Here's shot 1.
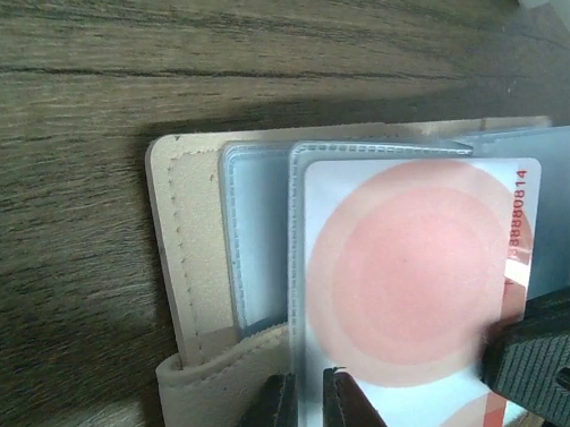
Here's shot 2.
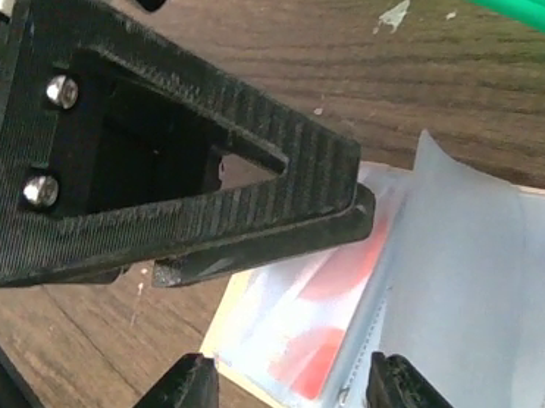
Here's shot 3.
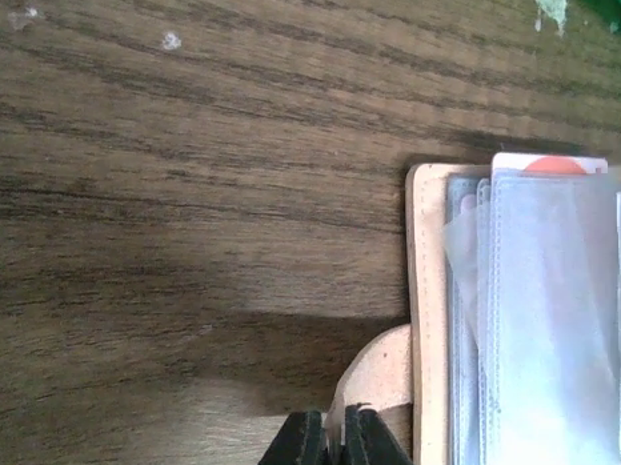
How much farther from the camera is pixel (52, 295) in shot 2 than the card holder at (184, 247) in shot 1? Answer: 277 mm
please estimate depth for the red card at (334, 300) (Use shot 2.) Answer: 216 mm
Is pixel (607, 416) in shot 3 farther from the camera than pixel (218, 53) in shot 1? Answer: yes
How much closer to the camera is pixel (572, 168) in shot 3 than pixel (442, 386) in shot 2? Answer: 33 mm
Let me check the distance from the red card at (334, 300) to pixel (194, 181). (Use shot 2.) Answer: 70 mm
